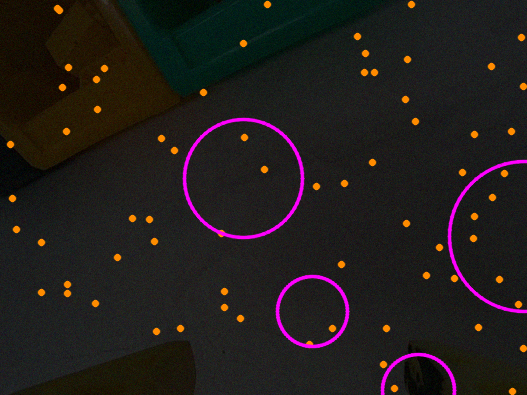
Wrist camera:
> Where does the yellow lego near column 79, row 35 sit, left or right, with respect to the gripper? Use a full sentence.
To center on the yellow lego near column 79, row 35, the arm must translate left.
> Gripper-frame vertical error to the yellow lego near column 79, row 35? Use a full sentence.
In the eye-in-hand camera, the up/down gap between the gripper's aim and the yellow lego near column 79, row 35 is 3.1in up.
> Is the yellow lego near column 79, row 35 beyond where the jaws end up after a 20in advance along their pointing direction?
No
